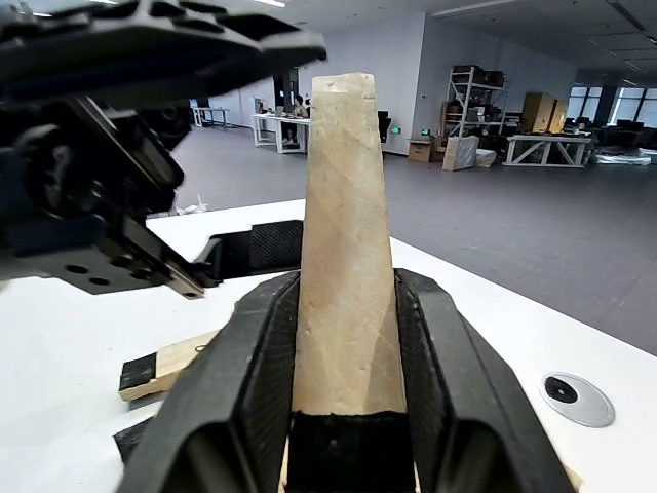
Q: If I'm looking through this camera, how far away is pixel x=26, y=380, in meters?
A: 0.267 m.
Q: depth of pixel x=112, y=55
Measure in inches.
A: 2.7 in.
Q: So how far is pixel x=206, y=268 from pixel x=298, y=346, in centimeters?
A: 8.6 cm.
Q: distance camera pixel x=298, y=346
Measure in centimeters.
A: 8.6 cm.
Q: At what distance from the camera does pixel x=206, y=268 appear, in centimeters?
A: 15.1 cm.
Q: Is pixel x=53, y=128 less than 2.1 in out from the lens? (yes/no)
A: No.
